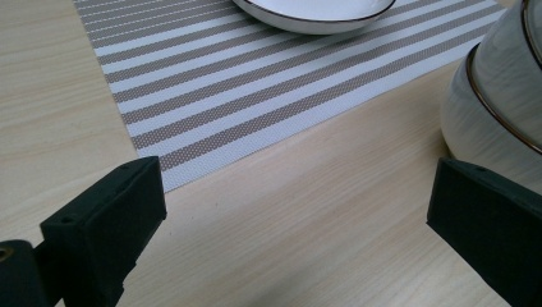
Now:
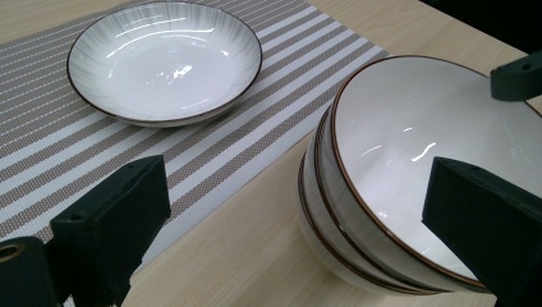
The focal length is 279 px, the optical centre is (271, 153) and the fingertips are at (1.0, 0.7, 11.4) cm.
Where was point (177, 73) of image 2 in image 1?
out of view
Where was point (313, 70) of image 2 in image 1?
[438, 19]
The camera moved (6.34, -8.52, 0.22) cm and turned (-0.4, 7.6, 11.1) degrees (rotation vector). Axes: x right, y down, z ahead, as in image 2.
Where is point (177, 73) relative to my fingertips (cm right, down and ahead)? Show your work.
In image 1: out of view, so can't triangulate
Estimated depth ≈ 29.0 cm
Right of the camera ≈ -9.9 cm
Down from the camera ≈ -8.4 cm
Offset = (right, down, depth) - fingertips = (-9.9, -8.4, 29.0) - (1.0, 0.7, 11.4) = (-10.9, -9.1, 17.6) cm
Would closing now pinch that exact spot? no
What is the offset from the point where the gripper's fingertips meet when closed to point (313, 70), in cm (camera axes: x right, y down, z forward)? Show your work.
In image 1: (438, 19)
Lens distortion: small
Without the rotation = (438, 19) rotated by (0.4, -7.6, -11.1) degrees = (365, 0)
Shift in y = 0 - 70 = -70 px
Pixels from centre = 0 - 153 = -153 px
Depth = (focal length × move down - pixels from centre × move ahead) / shift = (279 × (-8.52) - (-153) × 0.22) / (-70) = (-2377.08 - (-33.66)) / (-70) = -2343.42 / (-70) = 33.5 cm
Right of the camera = (x - centre x) × depth / focal length = (313 - 271) × 33.5 / 279 = 5.0 cm
Down from the camera = (y - centre y) × depth / focal length = (70 - 153) × 33.5 / 279 = -10.0 cm
Offset = (right, down, depth) - fingertips = (5.0, -10.0, 33.5) - (1.0, 0.7, 11.4) = (4.0, -10.7, 22.1) cm
Would closing now pinch that exact spot? no
